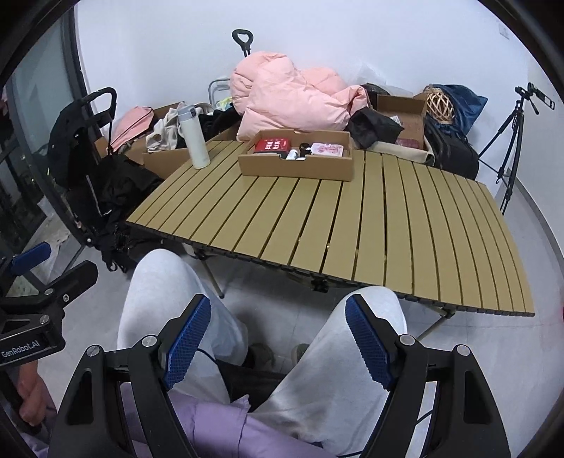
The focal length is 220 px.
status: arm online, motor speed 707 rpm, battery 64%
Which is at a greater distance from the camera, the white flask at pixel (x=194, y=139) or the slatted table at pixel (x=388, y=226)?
The white flask

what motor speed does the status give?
707 rpm

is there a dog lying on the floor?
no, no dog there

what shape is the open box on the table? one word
rectangular

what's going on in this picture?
a wide-angle view over a slatted table with a shallow box on it, bags and puffy pink fabric piled behind, and someone's legs in white trousers below, with black gripper fingers in front.

